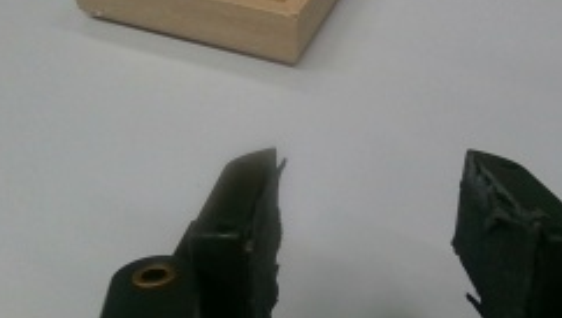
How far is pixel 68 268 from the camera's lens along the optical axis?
0.173 meters

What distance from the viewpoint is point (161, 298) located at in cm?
6.6

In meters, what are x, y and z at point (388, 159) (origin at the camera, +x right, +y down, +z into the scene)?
(0.044, 0.000, 0.202)

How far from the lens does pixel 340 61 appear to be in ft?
0.806

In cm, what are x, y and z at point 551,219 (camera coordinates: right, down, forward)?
(4.0, 0.9, 7.1)

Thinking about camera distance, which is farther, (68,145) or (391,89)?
(391,89)

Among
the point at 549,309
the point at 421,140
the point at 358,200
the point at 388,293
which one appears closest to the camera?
the point at 549,309

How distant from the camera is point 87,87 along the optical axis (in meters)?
0.236

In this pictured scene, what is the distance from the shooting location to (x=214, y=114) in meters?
0.221

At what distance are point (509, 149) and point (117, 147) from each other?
0.530 ft

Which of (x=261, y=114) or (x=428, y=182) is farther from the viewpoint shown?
(x=261, y=114)

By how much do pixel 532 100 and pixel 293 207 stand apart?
4.97 inches

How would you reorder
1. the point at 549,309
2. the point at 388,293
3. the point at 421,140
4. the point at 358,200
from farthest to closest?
the point at 421,140 > the point at 358,200 > the point at 388,293 > the point at 549,309

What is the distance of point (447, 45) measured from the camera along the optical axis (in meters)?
0.255

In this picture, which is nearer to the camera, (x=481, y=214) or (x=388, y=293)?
(x=481, y=214)

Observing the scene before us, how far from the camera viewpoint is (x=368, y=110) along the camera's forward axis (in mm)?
222

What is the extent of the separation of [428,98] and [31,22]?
206 mm

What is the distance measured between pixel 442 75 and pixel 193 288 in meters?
0.200

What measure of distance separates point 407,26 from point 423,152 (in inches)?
3.62

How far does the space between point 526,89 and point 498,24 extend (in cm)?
5.5

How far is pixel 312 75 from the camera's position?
9.40 inches

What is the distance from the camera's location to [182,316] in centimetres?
6.3

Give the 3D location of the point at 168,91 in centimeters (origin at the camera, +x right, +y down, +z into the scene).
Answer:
(-5.0, -3.0, 23.2)
